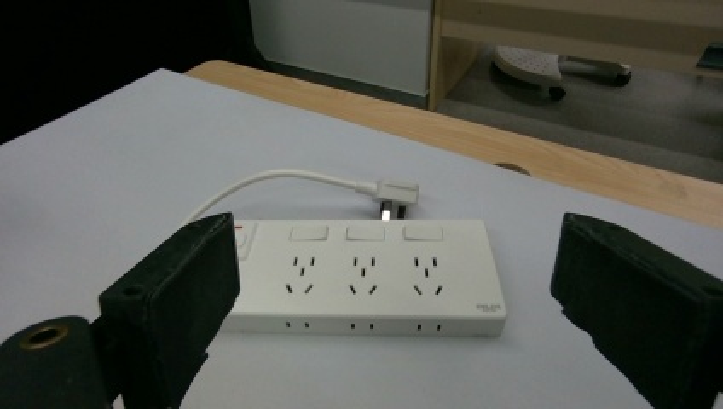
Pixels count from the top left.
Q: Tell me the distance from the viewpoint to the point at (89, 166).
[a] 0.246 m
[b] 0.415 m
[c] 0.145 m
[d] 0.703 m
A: [b] 0.415 m
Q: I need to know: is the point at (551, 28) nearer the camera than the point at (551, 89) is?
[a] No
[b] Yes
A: [b] Yes
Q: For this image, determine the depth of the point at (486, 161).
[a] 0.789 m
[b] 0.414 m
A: [b] 0.414 m
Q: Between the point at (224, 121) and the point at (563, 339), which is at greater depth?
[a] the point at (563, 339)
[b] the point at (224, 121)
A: [b] the point at (224, 121)
